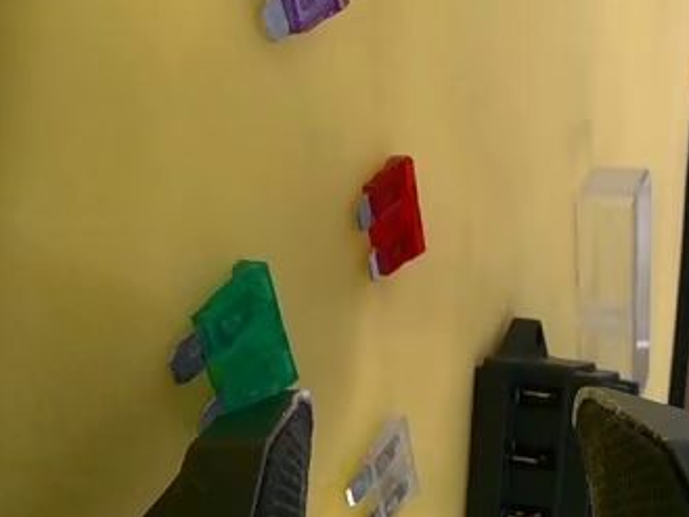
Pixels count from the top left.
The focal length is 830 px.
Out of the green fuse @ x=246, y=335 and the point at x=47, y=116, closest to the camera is the point at x=47, y=116.
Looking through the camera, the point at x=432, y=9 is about 169 mm away.
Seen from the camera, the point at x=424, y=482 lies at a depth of 178 mm.
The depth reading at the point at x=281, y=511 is 79 mm.
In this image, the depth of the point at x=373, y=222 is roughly 147 mm.
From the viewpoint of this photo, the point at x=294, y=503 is 87 mm away.
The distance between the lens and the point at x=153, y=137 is 97 mm.
